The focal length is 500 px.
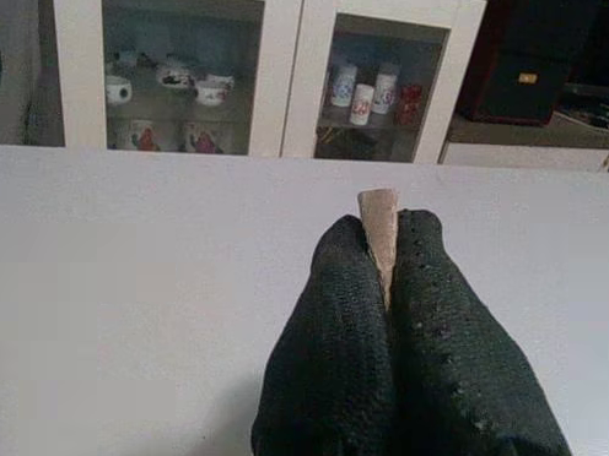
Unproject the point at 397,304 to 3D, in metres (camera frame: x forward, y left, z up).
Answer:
(0.071, -0.013, -0.011)

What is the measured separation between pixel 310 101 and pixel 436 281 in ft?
2.84

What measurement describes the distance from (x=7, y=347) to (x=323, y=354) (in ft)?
0.81

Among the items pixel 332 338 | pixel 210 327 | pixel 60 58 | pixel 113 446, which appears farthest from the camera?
pixel 60 58

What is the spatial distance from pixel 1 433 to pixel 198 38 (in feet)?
2.42

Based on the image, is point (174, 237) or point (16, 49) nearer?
point (174, 237)

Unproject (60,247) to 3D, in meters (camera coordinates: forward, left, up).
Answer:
(0.327, 0.153, -0.012)

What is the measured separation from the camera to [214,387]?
25.1cm

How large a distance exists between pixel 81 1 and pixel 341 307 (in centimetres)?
79.9

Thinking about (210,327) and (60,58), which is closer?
(210,327)

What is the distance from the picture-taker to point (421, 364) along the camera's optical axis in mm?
61

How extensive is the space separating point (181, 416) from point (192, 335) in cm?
5.2

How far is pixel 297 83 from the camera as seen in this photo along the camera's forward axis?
34.64 inches

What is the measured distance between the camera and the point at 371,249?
0.08 m

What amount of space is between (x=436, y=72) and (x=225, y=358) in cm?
83.2

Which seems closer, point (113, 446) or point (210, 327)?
point (113, 446)

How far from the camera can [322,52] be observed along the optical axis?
859mm

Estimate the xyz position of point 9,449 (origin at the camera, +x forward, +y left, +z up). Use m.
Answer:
(0.213, 0.118, -0.088)

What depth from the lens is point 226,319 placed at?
29.3 cm

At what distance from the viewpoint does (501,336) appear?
0.07 metres

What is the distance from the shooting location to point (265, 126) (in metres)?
0.91

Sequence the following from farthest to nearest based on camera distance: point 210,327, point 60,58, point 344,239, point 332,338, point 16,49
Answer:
point 16,49 > point 60,58 > point 210,327 > point 344,239 > point 332,338

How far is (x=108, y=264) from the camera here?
32.0cm
